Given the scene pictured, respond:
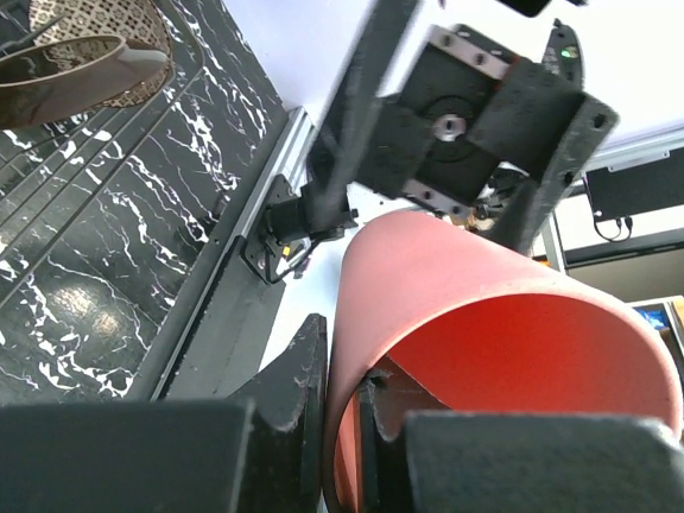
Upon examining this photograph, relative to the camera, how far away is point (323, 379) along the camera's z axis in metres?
0.106

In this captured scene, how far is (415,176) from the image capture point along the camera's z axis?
0.281 m

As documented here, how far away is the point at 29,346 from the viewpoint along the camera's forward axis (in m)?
0.379

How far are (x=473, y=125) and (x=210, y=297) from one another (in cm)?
42.2

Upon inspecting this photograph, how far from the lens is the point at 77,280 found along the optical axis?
429 millimetres

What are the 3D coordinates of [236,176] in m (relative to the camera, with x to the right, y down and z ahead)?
(-0.154, -0.118, 0.685)

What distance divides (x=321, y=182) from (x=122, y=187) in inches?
13.50

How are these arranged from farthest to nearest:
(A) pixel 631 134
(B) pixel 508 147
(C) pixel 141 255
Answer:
(A) pixel 631 134 > (C) pixel 141 255 > (B) pixel 508 147

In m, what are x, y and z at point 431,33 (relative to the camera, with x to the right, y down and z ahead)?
(0.046, -0.115, 0.240)

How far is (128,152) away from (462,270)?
488 mm

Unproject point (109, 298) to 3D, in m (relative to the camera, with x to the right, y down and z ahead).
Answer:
(-0.228, 0.041, 0.455)

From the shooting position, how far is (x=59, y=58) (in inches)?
13.42

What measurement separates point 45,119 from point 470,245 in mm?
318

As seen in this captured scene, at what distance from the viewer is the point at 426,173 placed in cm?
28.1

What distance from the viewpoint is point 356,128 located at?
0.215m

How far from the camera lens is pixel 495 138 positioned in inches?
10.02

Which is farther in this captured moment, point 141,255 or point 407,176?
point 141,255

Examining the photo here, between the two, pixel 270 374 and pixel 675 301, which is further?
pixel 675 301

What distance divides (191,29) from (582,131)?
60.4 cm

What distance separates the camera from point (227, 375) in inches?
22.57

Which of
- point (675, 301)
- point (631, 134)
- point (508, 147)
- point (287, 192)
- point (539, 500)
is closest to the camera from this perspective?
point (539, 500)

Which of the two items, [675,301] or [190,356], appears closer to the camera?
[190,356]

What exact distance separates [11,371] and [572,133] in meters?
0.429
